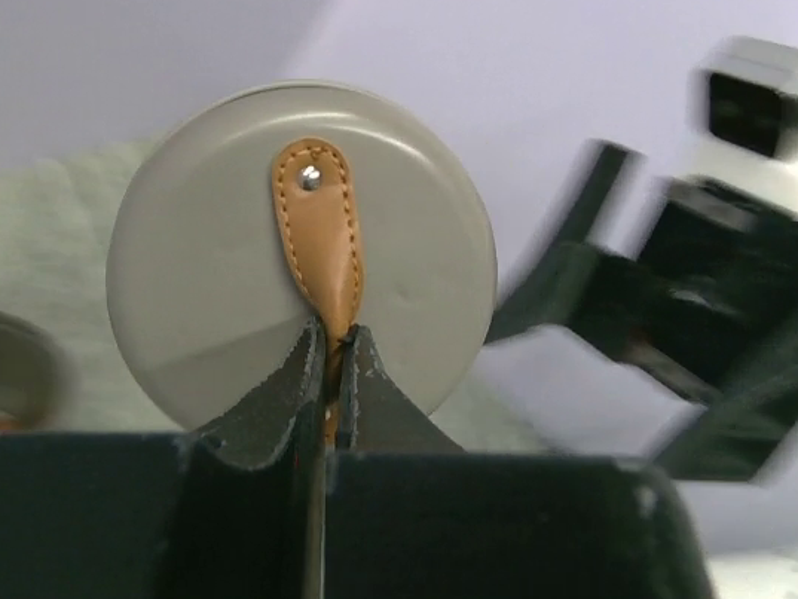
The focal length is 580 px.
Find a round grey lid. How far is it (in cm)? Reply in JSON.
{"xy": [210, 311], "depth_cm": 14.8}
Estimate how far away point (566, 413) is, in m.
0.858
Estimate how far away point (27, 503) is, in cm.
3.2
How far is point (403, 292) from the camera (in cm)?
15.5
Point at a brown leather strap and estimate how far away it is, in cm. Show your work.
Position in the image: (315, 210)
Opposite edges: (288, 265), (360, 255)
Size in the image = √((360 - 288)² + (265 - 255)²) = 73 px
Physical size ≈ 1.8 cm
Depth = focal length × physical size / size in the image = 580 × 1.8 / 73 = 14.3 cm
